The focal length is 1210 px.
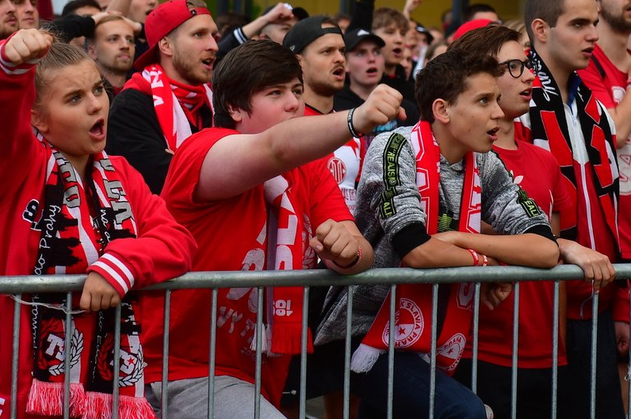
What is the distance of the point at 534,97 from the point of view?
538cm

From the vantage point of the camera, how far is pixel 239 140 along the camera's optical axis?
3.76 meters

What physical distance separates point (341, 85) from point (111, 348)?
289 cm

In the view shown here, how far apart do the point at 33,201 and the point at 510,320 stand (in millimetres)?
2015

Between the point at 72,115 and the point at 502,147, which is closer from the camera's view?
the point at 72,115

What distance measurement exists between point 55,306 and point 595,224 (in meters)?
2.60

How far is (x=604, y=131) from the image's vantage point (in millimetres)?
5402

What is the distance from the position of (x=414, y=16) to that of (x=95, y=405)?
492 inches

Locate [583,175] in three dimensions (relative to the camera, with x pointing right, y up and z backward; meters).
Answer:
(1.16, 0.15, -5.27)

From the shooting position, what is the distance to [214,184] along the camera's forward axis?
387 cm

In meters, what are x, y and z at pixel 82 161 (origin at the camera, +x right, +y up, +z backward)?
(-0.72, 0.15, -3.75)

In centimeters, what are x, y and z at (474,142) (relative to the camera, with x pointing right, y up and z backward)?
(58, 24, -445)

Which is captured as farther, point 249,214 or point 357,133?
point 249,214

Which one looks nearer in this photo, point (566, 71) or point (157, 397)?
point (157, 397)

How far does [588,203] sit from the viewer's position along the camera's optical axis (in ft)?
17.2

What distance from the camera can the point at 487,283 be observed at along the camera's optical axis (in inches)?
174

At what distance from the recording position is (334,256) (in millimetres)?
3834

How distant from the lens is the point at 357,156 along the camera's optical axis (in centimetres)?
610

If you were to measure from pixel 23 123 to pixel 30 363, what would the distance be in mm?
713

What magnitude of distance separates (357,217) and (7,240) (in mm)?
1425

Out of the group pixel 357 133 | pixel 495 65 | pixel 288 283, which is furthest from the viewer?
pixel 495 65

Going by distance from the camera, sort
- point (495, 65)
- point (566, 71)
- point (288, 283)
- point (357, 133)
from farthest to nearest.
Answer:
1. point (566, 71)
2. point (495, 65)
3. point (288, 283)
4. point (357, 133)

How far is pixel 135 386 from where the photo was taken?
3723 millimetres
